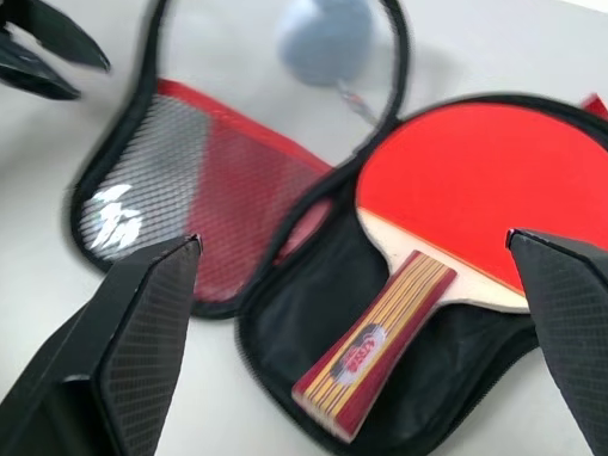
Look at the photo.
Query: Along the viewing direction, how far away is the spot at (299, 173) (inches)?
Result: The spot at (299, 173) sits about 11.3 inches away.
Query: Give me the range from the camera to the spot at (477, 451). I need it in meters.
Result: Close to 0.205 meters.
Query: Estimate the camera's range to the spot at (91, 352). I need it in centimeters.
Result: I'd estimate 6.3 centimeters.
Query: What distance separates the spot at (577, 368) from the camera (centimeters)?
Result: The spot at (577, 368) sits about 8.1 centimeters away.
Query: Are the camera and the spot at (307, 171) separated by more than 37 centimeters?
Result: no
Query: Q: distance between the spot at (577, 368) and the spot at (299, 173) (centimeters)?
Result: Looks like 21.8 centimeters.
